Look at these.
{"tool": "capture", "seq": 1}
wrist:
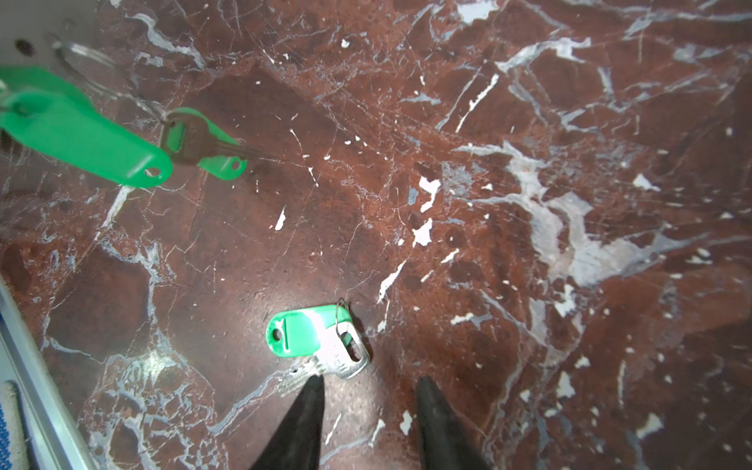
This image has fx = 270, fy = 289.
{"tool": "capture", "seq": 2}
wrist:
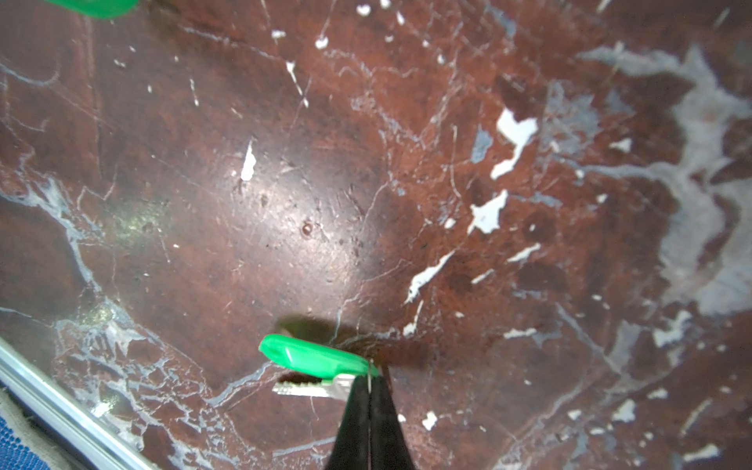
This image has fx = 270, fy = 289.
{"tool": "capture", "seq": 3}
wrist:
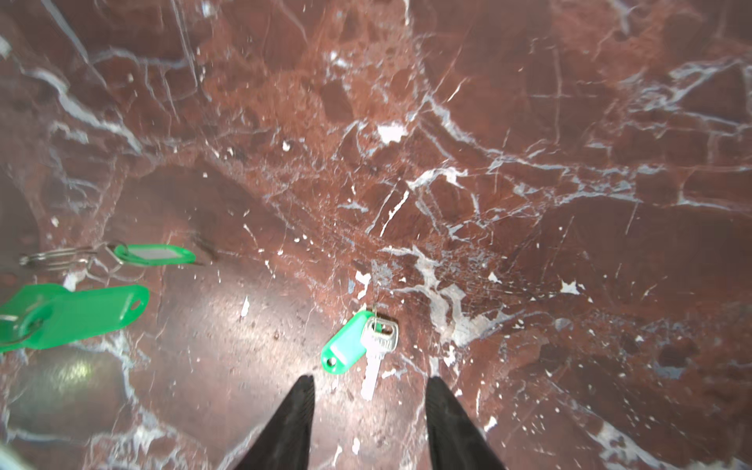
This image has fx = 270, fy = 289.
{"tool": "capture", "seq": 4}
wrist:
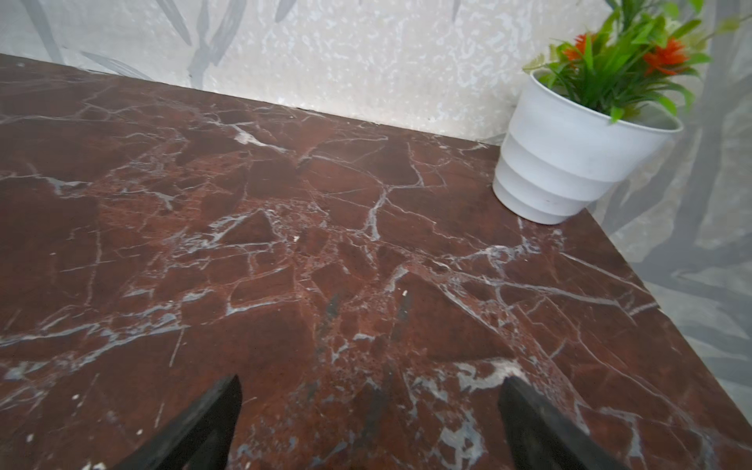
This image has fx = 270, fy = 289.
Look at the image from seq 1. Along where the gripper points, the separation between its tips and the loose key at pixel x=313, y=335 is 3.7 cm.
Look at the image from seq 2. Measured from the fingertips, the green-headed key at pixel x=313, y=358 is 2.2 cm away.
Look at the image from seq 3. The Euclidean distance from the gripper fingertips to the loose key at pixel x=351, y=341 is 9.0 cm.
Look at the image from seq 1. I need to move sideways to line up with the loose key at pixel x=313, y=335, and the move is 2.5 cm to the left.
